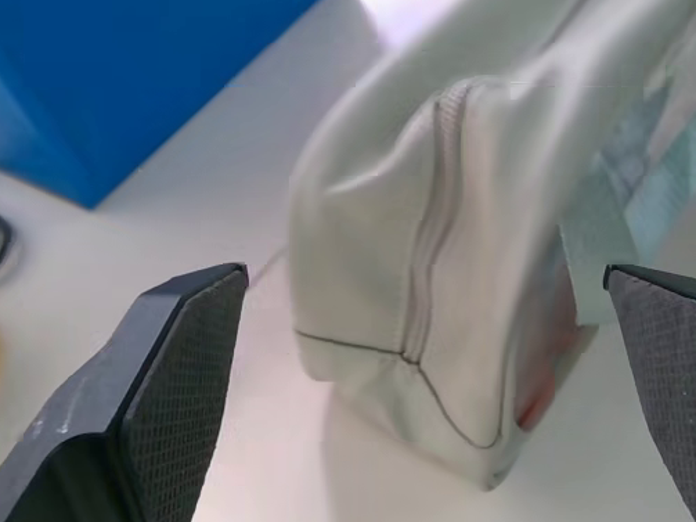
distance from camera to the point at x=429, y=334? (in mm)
174
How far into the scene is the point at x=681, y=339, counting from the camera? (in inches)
3.1
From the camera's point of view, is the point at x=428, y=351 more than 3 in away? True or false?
True.
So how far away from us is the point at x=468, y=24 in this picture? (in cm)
17.6
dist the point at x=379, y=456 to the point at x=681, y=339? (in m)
0.178
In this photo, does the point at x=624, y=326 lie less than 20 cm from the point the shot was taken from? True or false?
True.
